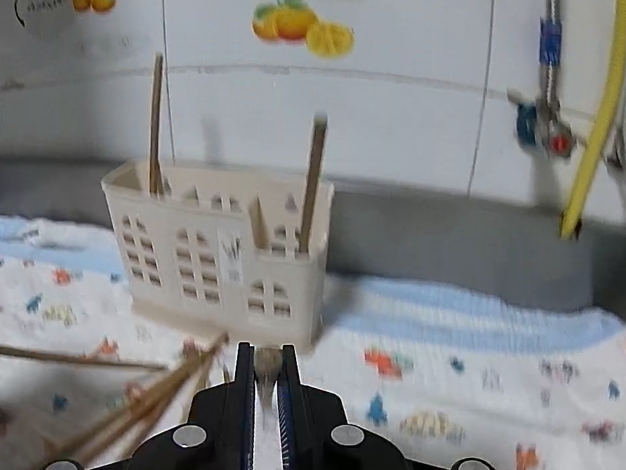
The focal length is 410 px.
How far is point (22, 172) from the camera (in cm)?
51.5
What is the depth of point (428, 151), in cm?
38.3
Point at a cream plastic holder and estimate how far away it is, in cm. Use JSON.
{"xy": [207, 252], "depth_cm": 32.8}
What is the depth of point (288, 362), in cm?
11.1
